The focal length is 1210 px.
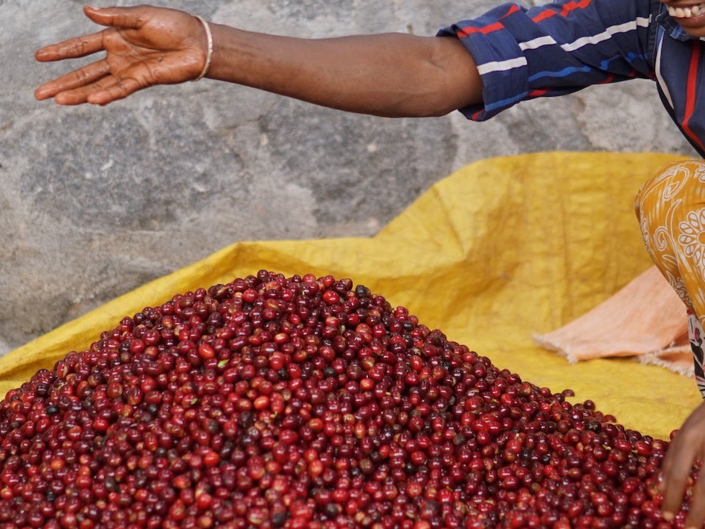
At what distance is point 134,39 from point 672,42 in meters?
1.21

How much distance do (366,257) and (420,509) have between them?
5.01 ft

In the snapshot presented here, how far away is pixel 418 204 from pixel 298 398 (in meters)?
1.51

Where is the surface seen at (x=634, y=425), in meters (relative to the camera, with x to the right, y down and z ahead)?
(0.72, 0.41, 3.07)

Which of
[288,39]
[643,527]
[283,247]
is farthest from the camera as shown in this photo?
[283,247]

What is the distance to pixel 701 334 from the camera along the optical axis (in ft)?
9.49

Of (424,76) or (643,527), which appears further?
(424,76)

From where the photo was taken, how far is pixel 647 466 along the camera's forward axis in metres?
2.44

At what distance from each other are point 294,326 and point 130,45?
71 cm

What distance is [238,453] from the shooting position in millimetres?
2280

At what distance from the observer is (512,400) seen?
2.60 meters

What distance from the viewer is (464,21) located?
2.89m

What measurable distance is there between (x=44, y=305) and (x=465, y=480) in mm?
1881

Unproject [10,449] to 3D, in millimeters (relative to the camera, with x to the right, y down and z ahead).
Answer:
(-701, 378, 2510)

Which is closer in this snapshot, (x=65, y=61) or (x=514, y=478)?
(x=514, y=478)

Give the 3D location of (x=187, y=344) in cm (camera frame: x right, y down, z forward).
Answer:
(-35, 17, 256)

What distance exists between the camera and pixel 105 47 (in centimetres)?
262

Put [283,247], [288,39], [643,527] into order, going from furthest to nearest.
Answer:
[283,247]
[288,39]
[643,527]

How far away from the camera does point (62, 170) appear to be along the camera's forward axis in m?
3.68

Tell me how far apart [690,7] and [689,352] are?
4.75ft

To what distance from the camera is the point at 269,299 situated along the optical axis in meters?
2.61

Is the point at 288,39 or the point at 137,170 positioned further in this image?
the point at 137,170

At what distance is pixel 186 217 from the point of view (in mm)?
3771
